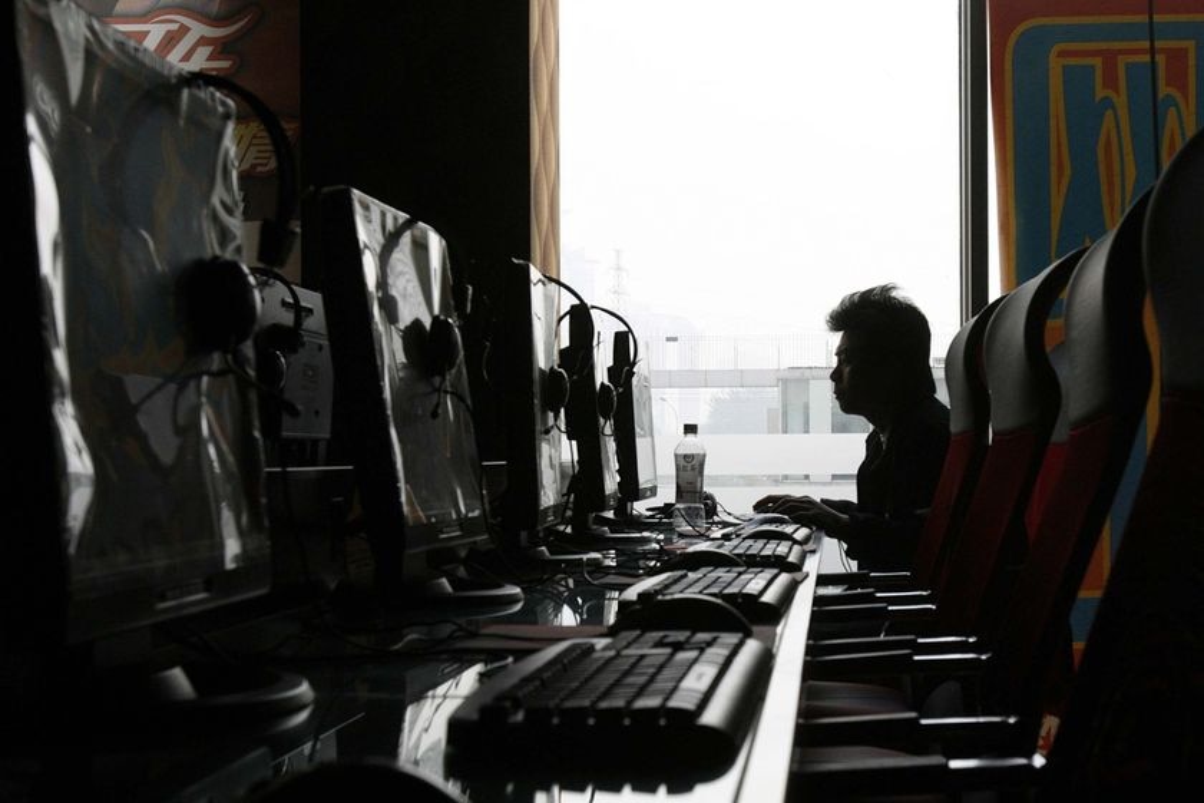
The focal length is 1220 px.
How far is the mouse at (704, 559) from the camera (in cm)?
188.7
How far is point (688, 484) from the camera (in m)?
4.066
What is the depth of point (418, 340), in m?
1.540
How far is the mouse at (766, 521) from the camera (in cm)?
310.5
